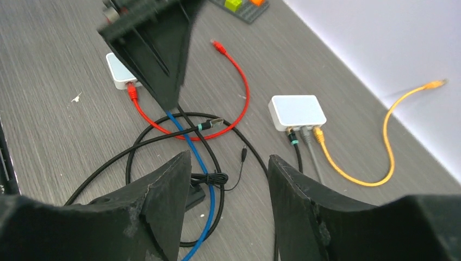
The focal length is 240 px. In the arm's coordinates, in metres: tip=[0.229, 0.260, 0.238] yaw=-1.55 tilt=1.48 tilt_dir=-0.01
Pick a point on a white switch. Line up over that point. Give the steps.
White switch: at (296, 110)
Spot straight below the gripper: (189, 228)
Offset right in the image ≈ 0.180 m
Offset up in the image ≈ 0.217 m
Image right, in the arm's axes = (cos(yaw), sin(yaw)) = (cos(-1.55), sin(-1.55)) = (0.021, -1.000)
Image up, in the arm's axes = (-sin(yaw), cos(yaw)) = (1.000, 0.021)
Move = offset right · image right + offset up · image up = 0.180 · (0.021, -1.000) + 0.217 · (1.000, 0.021) = (0.221, -0.175) m
New position = tip + move = (0.229, 0.260) + (0.221, -0.175) = (0.450, 0.085) m
Distance to move = √(0.221² + (-0.175)²) = 0.282 m
Lined up before moving (within 0.02 m)? 0.282 ≥ 0.02, so no
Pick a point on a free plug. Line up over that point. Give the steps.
Free plug: at (216, 123)
Spot straight below the gripper: (189, 228)
Offset right in the image ≈ 0.024 m
Offset up in the image ≈ 0.165 m
Image right, in the arm's axes = (cos(yaw), sin(yaw)) = (cos(-1.55), sin(-1.55)) = (0.021, -1.000)
Image up, in the arm's axes = (-sin(yaw), cos(yaw)) = (1.000, 0.021)
Move = offset right · image right + offset up · image up = 0.024 · (0.021, -1.000) + 0.165 · (1.000, 0.021) = (0.166, -0.021) m
New position = tip + move = (0.229, 0.260) + (0.166, -0.021) = (0.395, 0.239) m
Distance to move = √(0.166² + (-0.021)²) = 0.167 m
Lined up before moving (within 0.02 m)? 0.167 ≥ 0.02, so no
